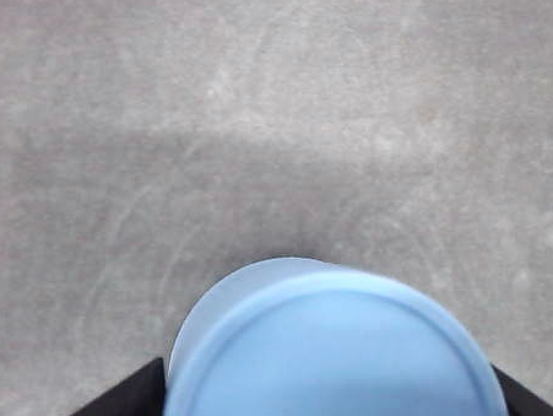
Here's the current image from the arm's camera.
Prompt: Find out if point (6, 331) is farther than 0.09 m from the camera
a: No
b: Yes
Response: b

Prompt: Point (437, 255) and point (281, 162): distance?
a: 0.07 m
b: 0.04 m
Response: a

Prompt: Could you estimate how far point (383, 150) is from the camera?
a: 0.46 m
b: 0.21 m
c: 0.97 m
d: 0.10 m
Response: b

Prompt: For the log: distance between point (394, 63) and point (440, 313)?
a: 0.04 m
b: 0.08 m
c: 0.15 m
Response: c

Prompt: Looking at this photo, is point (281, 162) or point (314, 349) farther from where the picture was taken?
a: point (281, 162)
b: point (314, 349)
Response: a

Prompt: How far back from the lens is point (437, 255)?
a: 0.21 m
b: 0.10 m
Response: a

